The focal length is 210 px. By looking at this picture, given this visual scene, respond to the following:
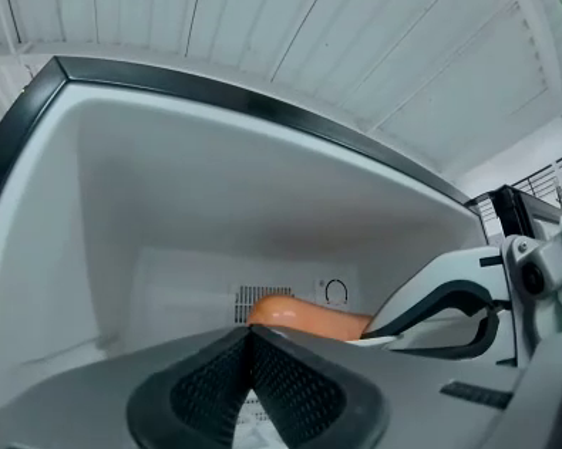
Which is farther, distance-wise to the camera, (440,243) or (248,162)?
(440,243)

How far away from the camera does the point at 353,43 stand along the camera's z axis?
1.35 meters

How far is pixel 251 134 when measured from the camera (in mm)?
93

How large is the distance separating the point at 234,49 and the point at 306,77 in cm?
64.4

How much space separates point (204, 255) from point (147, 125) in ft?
0.64

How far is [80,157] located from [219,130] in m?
0.06

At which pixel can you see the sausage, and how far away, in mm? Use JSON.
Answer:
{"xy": [306, 314], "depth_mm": 143}

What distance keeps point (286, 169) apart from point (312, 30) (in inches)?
70.64

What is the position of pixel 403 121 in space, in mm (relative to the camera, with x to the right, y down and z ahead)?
(1365, -1112, 2124)

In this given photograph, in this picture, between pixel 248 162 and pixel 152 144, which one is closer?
pixel 152 144

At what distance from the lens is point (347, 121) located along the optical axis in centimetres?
198.6

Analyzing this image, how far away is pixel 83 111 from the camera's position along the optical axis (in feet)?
0.19

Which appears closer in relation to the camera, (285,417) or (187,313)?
(285,417)

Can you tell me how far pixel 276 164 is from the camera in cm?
11.2

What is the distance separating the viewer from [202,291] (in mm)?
243

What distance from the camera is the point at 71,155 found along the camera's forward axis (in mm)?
61

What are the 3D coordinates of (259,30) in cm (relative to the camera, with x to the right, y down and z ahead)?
(-10.3, -138.9, 122.2)

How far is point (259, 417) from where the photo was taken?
216 millimetres
